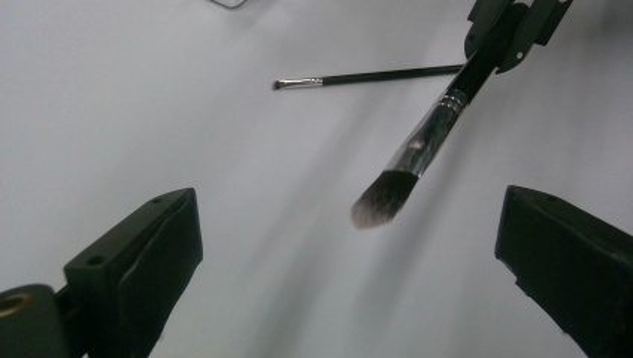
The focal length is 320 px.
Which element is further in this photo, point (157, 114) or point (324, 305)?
point (157, 114)

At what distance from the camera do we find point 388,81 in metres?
0.24

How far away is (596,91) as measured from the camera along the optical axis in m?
0.23

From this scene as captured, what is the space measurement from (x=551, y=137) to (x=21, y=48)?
0.39 meters

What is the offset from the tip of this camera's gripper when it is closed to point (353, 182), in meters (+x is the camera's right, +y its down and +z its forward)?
(0.012, -0.004, 0.084)

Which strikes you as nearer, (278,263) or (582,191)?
(278,263)

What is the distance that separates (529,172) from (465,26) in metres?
0.14

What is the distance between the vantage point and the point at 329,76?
0.23 metres

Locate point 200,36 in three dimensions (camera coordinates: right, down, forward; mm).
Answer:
(-91, -113, 254)

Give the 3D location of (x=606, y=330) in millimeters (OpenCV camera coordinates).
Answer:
(57, 29, 62)

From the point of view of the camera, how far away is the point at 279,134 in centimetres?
21.2

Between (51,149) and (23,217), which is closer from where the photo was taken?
(23,217)

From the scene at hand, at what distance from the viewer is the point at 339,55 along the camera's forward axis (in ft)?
0.81

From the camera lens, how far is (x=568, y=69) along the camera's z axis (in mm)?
245

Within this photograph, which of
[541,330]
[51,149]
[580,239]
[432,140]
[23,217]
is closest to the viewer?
[580,239]

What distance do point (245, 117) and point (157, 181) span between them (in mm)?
69

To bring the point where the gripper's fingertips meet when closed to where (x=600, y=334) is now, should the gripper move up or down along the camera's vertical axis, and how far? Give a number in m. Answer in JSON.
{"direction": "down", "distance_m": 0.024}

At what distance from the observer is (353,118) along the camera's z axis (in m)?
0.22

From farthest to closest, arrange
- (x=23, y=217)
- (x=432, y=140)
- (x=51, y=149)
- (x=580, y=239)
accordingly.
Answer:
1. (x=51, y=149)
2. (x=23, y=217)
3. (x=432, y=140)
4. (x=580, y=239)

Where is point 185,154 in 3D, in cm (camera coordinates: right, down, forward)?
(-8.2, -1.5, 20.4)

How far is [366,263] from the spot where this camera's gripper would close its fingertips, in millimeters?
75

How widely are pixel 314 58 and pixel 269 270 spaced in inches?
6.29

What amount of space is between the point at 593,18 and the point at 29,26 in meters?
0.46

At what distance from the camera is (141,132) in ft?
0.69

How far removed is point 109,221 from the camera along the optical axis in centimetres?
18.3

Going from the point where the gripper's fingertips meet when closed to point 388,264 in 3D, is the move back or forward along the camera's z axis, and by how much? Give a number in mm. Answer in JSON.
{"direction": "forward", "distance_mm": 62}
